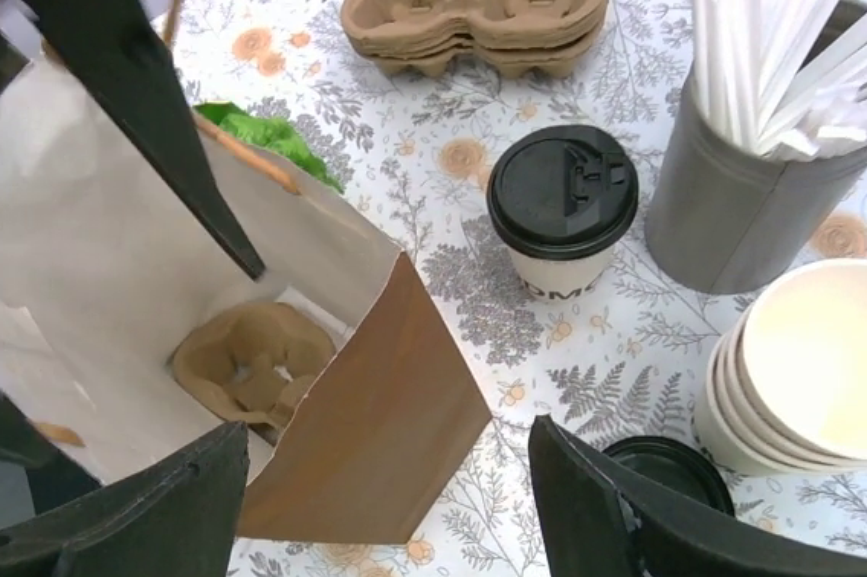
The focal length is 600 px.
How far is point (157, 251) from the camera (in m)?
0.387
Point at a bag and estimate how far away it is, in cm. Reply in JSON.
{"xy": [52, 243], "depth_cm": 31.9}
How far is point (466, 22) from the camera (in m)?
0.472
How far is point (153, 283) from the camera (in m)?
0.400
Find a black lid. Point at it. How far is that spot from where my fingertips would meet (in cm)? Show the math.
Where the fingertips would meet: at (388, 435), depth: about 14.9 cm
Black lid: at (565, 183), depth: about 35.5 cm
Forward = object depth - fingertip depth = 35.5 - 14.9 = 20.6 cm
Right of the fingertips: about 10.3 cm
Down from the fingertips: about -12.2 cm
Total distance = sqrt(forward^2 + right^2 + down^2) = sqrt(20.6^2 + 10.3^2 + (-12.2)^2) = 26.1 cm
